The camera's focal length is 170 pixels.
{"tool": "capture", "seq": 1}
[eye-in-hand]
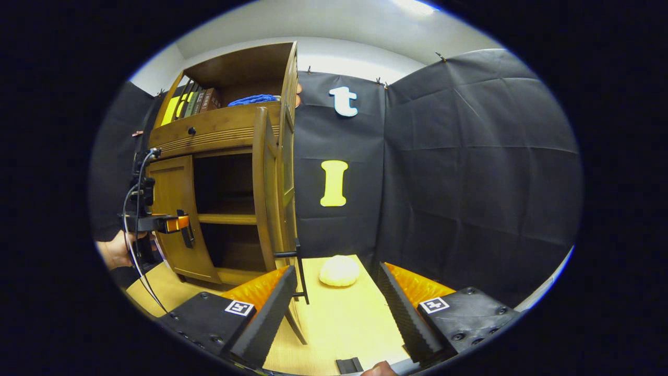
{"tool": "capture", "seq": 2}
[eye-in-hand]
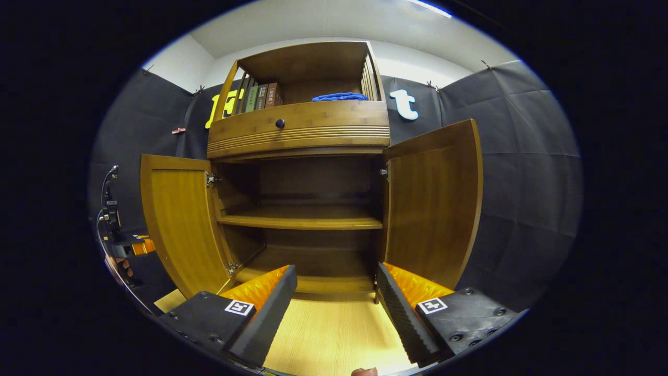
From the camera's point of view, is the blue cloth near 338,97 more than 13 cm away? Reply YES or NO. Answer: YES
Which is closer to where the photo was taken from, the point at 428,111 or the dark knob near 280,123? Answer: dark knob near 280,123
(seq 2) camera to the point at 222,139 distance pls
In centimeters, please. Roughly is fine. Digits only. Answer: 13
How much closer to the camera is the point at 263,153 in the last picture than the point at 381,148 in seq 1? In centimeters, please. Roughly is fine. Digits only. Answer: 24
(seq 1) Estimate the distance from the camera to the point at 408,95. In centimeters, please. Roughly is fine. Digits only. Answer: 30
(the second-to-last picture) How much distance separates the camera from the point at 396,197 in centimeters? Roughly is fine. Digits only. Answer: 36
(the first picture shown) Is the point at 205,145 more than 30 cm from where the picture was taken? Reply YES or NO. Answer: NO
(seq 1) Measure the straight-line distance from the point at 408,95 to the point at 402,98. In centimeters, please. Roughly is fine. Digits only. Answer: 2
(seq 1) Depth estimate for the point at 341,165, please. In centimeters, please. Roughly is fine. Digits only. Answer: 36
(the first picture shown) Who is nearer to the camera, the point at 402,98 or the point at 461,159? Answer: point at 461,159
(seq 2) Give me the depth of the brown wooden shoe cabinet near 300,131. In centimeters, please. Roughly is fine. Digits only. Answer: 14
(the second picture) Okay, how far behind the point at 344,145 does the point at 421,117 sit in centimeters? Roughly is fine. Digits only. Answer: 19
